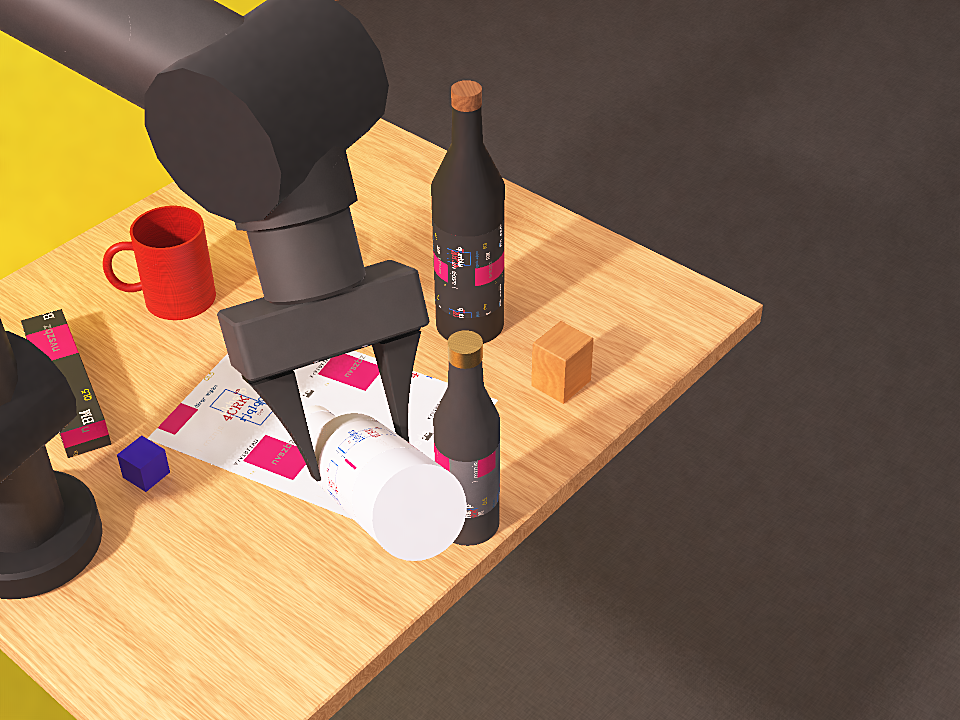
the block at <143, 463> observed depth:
4.4 ft.
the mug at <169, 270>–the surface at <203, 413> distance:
0.6 ft.
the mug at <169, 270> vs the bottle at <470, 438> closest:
The bottle.
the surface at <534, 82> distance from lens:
11.8 ft.
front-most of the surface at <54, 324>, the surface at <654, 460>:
The surface at <54, 324>.
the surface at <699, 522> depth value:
8.1 ft.
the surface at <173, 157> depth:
2.8 ft.
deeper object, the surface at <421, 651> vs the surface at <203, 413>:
The surface at <421, 651>.
